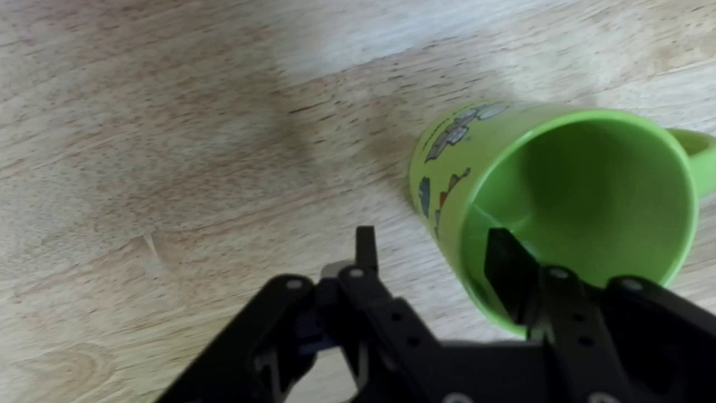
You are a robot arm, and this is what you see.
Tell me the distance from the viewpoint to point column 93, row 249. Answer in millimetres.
230 mm.
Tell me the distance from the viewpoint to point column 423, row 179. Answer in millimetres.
191 mm.
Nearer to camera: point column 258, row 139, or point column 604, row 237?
Point column 604, row 237.
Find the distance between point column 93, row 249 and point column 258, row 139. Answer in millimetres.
113 mm.
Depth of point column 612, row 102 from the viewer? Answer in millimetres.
225 mm.
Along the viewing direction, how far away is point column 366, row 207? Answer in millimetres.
233 mm.
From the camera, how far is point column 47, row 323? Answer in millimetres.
241 mm.
